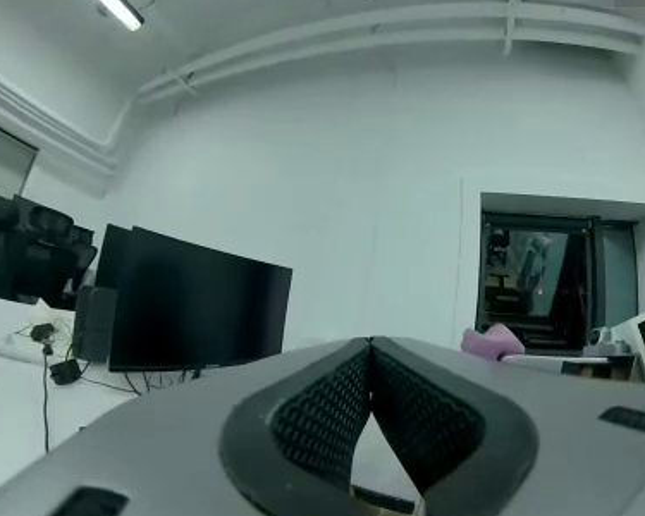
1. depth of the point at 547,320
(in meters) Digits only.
1.3
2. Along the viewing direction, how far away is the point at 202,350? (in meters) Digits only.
0.8
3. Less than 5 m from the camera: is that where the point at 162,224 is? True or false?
True
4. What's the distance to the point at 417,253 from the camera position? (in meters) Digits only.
1.3
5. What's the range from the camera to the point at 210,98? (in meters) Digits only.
2.5
